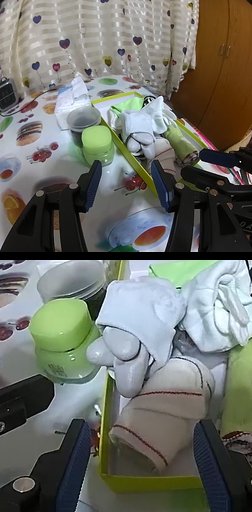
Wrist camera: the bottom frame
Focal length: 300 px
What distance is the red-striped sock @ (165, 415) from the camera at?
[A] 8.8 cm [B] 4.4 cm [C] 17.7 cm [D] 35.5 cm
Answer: [C]
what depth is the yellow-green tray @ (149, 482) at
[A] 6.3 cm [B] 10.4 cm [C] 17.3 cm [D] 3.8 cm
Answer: [C]
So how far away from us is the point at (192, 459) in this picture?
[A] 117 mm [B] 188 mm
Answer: [B]
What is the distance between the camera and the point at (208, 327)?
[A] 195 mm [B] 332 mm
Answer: [A]
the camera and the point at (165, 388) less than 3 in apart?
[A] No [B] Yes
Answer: [A]
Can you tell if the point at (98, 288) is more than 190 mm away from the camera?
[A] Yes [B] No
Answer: [A]
